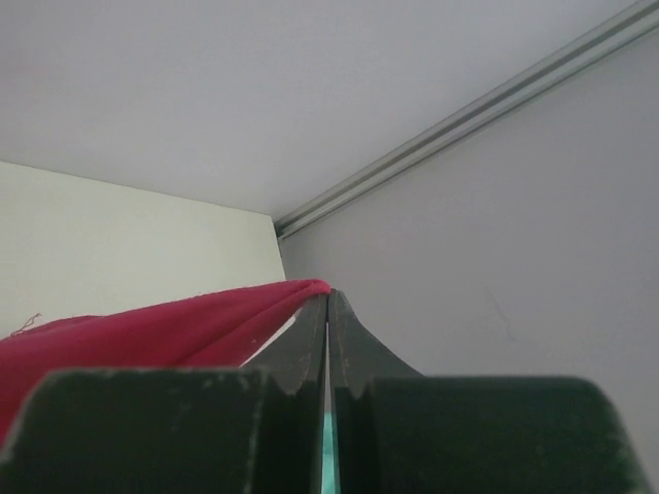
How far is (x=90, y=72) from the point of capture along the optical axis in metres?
0.33

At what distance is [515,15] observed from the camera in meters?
0.40

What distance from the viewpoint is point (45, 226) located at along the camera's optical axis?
1.331ft

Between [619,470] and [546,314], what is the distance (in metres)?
0.51

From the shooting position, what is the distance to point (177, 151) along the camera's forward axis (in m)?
0.46

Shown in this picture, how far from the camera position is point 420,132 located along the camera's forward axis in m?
0.56

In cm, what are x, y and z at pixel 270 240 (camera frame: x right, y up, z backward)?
(-10.1, 2.0, -67.2)

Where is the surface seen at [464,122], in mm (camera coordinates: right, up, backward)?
(180, 173, -535)

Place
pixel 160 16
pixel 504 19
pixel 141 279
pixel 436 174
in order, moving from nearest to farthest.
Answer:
1. pixel 160 16
2. pixel 504 19
3. pixel 141 279
4. pixel 436 174

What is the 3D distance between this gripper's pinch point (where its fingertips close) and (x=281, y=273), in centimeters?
51.7

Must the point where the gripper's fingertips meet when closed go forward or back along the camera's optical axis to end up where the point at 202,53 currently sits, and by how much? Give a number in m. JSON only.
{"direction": "forward", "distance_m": 0.191}

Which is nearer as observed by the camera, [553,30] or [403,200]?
[553,30]

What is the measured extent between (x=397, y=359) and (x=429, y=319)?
49.7cm

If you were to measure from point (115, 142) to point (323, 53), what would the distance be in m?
0.23

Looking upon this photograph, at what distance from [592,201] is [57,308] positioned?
584 millimetres

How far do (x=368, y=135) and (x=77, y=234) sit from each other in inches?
14.38

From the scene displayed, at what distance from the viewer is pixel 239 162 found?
51.1 cm

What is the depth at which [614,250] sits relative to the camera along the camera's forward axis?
0.45 m

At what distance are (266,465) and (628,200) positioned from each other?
1.758 feet

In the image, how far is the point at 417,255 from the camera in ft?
1.91

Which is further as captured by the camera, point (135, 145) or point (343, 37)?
point (135, 145)

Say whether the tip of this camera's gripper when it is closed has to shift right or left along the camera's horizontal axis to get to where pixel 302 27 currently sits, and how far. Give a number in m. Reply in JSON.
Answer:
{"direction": "left", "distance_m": 0.023}

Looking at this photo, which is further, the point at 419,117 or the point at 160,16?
the point at 419,117

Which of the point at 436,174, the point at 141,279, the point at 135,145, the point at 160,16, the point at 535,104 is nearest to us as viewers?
the point at 160,16

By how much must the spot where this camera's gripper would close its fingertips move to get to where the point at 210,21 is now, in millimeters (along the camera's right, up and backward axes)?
(-93, 200, -164)

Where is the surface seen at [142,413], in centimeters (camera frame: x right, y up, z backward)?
(-1.5, -1.3, -3.1)

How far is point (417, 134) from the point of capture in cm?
56.8
